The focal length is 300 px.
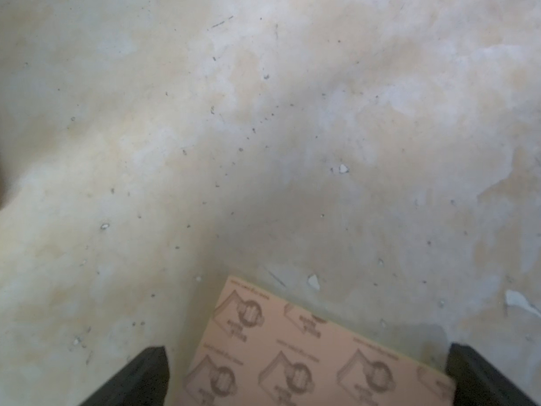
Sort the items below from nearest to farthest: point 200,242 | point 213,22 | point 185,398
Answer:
point 185,398 < point 200,242 < point 213,22

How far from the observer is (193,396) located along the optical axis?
9.2cm

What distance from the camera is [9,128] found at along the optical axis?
0.142 metres

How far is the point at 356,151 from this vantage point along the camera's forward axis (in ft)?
0.369

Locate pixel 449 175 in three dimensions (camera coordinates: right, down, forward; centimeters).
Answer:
(6.7, -1.0, 10.4)

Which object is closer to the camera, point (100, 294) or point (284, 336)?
point (284, 336)

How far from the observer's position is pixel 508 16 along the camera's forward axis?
0.385 ft

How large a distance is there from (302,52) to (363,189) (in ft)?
0.212

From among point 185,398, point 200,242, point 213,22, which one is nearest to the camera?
point 185,398

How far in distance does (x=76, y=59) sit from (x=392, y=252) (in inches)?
6.41

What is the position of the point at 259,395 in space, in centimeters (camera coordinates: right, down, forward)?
(-0.2, 5.3, 8.9)

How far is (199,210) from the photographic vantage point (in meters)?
0.117

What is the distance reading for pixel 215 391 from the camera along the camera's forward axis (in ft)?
0.300

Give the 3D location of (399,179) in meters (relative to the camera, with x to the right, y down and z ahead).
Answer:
(0.049, -0.008, 0.107)

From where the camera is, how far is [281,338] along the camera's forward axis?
0.305ft

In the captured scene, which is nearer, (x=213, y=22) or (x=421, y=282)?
(x=421, y=282)

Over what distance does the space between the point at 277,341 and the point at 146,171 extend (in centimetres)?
8.1

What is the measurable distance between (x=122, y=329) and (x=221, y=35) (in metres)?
0.120

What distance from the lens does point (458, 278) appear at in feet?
0.309

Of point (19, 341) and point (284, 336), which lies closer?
point (284, 336)

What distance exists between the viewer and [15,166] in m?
0.136

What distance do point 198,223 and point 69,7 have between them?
5.18 inches

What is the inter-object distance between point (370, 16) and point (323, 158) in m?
0.069
